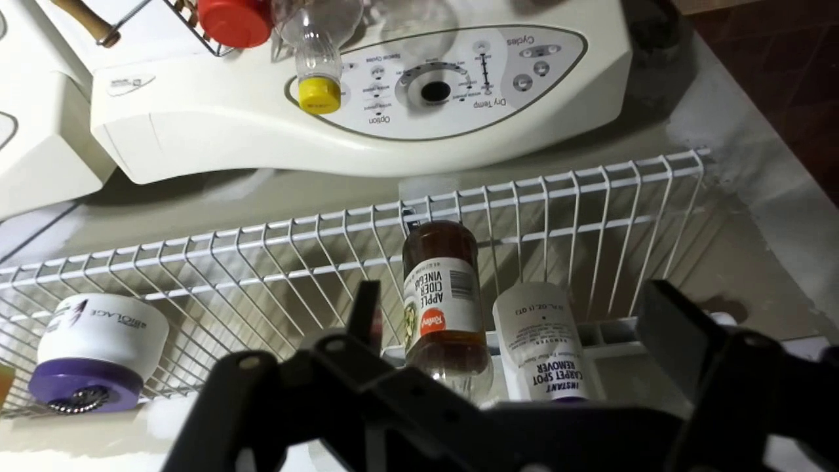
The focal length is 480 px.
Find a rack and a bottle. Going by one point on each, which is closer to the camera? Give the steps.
Rack: at (621, 225), depth: about 43.4 cm
Bottle: at (447, 351), depth: about 33.1 cm
Comparison: 33.1 < 43.4
Closer to the camera: bottle
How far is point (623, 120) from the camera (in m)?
0.890
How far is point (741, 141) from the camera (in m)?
0.811
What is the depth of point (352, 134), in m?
0.554
